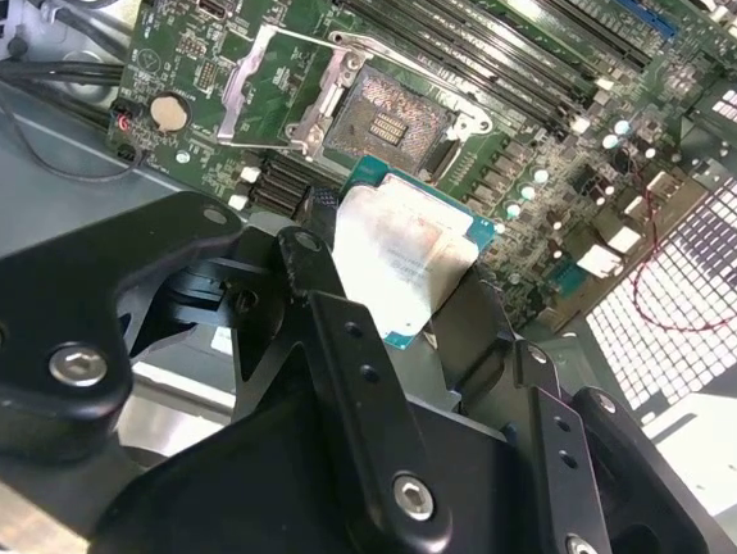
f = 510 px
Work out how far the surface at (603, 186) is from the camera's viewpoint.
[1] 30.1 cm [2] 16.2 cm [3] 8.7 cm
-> [1] 30.1 cm
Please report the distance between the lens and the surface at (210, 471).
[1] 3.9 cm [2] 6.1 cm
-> [2] 6.1 cm
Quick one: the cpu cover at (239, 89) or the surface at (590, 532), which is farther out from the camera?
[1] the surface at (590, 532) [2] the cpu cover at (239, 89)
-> [2] the cpu cover at (239, 89)
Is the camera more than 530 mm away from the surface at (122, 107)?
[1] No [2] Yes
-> [1] No
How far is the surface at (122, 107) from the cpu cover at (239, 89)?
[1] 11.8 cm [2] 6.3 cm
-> [2] 6.3 cm
